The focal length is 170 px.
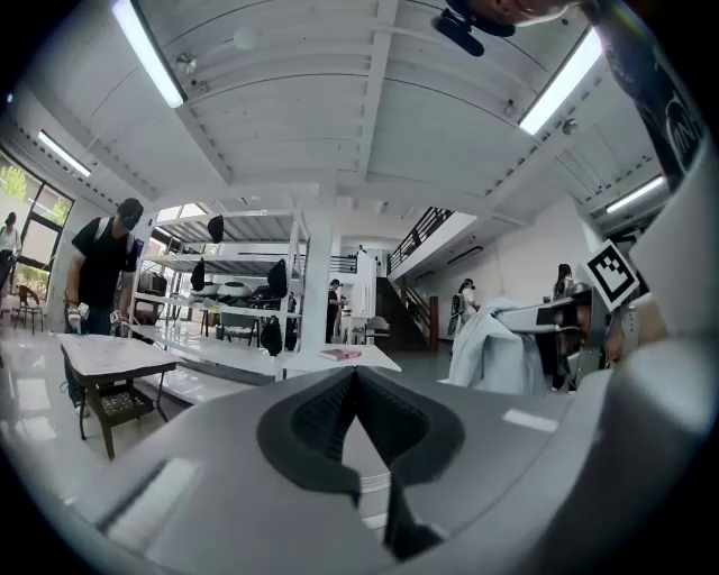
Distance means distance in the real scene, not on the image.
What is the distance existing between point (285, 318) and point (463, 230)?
336.6cm

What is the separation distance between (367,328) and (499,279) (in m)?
3.192

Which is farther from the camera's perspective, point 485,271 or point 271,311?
point 485,271

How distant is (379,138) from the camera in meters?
1.547

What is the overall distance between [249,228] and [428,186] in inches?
94.83

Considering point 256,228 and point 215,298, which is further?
point 256,228

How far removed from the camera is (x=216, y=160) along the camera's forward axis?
4.966 ft

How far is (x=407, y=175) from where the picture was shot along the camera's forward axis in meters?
2.075

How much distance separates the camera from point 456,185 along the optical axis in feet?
6.904

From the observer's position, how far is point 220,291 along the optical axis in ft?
4.177

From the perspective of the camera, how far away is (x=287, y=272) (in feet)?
3.978

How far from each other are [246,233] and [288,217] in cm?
68.4

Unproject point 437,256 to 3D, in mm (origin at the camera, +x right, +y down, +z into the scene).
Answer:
(2245, -767, 4333)

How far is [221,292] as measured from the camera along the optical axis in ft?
4.150

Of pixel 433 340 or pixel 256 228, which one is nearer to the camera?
pixel 256 228

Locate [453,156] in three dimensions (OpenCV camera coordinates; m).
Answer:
(1.213, -1.588, 1.632)

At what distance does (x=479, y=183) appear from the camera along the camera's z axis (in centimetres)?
196.0
